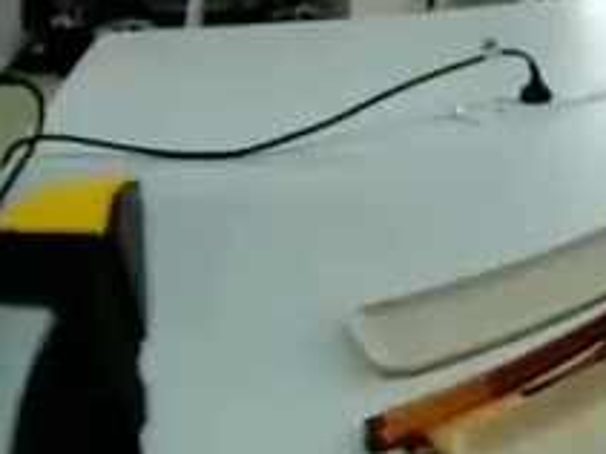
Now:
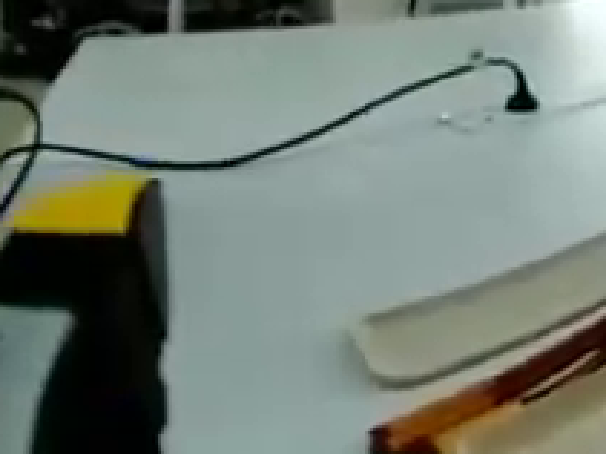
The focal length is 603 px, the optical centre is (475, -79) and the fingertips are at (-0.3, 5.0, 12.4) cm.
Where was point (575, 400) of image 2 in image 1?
[578, 393]
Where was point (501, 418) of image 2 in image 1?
[500, 410]
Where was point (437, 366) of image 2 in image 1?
[437, 356]
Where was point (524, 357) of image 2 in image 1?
[527, 348]
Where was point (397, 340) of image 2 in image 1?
[396, 330]
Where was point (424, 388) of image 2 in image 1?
[422, 378]
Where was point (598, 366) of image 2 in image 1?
[603, 358]
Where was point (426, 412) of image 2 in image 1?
[424, 403]
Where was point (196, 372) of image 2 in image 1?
[190, 359]
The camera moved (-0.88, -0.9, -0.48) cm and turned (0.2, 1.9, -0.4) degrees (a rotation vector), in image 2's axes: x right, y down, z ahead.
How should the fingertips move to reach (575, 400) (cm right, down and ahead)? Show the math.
Same point in image 1: (578, 393)
Lens distortion: too large to triangulate
Depth by eye ≈ 19.7 cm
Right of the camera ≈ 4.4 cm
Down from the camera ≈ 20.8 cm
Offset = (right, down, depth) − fingertips = (4.4, 20.8, 19.7) − (-0.3, 5.0, 12.4) = (4.7, 15.8, 7.3) cm
Between the fingers? no
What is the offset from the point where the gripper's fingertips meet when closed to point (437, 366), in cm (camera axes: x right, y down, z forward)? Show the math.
Same point in image 1: (437, 356)
Lens distortion: significant, but it mostly cancels in the depth
Without the rotation = (437, 356) rotated by (-0.2, -1.9, 0.4) degrees = (414, 360)
Shift in x = 414 − 437 = -23 px
Pixels from centre = 414 − 475 = -61 px
Depth = (focal length × move right − pixels from centre × move ahead) / shift = (603 × (-0.88) − (-61) × (-0.48)) / (-23) = (-530.64 − 29.28) / (-23) = -559.92 / (-23) = 24.3 cm
Right of the camera ≈ -1.9 cm
Down from the camera ≈ 22.5 cm
Offset = (right, down, depth) − fingertips = (-1.9, 22.5, 24.3) − (-0.3, 5.0, 12.4) = (-1.6, 17.5, 11.9) cm
Between the fingers? no
